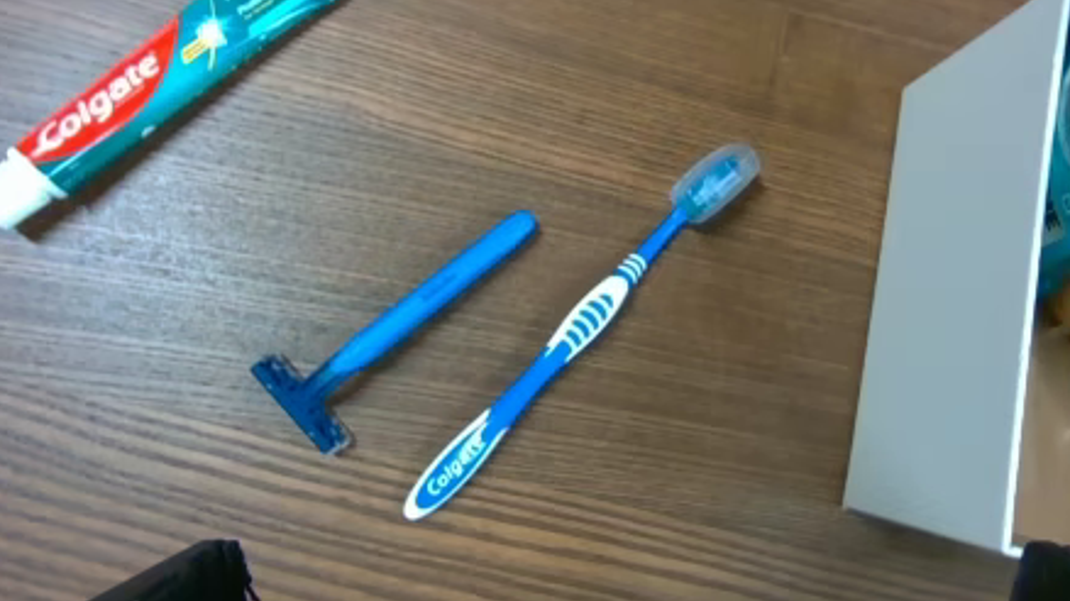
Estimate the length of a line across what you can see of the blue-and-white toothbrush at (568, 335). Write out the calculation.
True span ~ 18.7 cm
Edge pixels: (404, 511), (747, 146)
Span in pixels = sqrt((747 - 404)**2 + (511 - 146)**2) = 501 px
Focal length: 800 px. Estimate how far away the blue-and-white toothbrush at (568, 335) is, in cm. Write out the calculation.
Distance = focal length * true span / span in pixels = 800 * 18.7 / 501 = 29.9 cm
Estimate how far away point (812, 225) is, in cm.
33.5
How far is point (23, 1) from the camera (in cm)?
28.1
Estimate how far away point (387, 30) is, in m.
0.31
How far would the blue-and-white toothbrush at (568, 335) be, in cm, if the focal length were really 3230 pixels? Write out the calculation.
Distance = focal length * true span / span in pixels = 3230 * 18.7 / 501 = 120.6 cm
